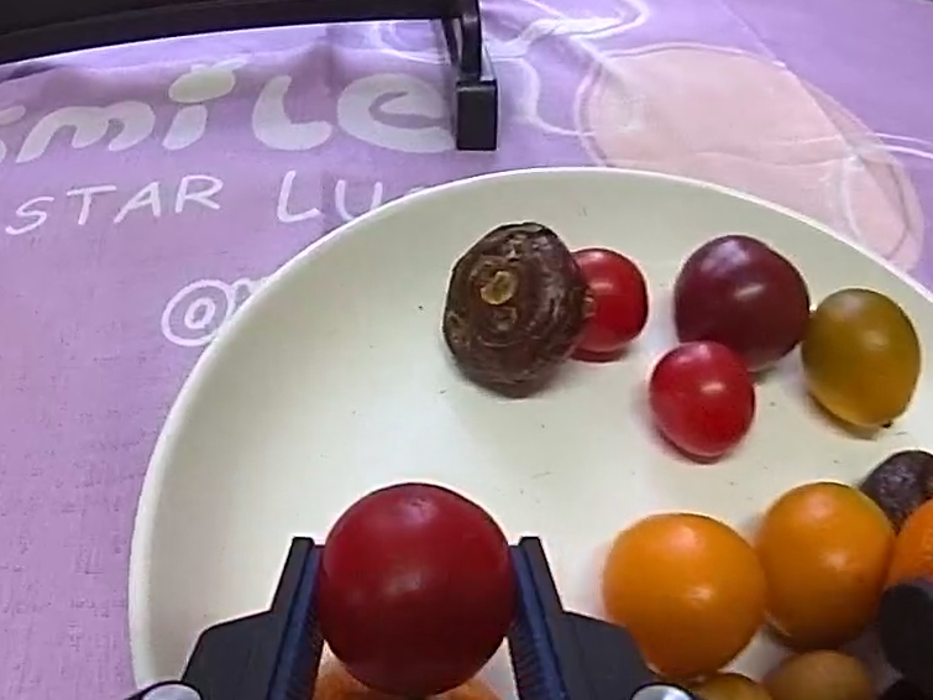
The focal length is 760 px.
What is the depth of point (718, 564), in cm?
14.1
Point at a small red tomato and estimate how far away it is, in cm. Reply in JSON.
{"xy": [702, 390], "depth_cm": 18.5}
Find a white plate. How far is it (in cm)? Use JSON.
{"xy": [331, 390], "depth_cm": 19.6}
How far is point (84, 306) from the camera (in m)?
0.23
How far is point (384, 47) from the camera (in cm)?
34.7
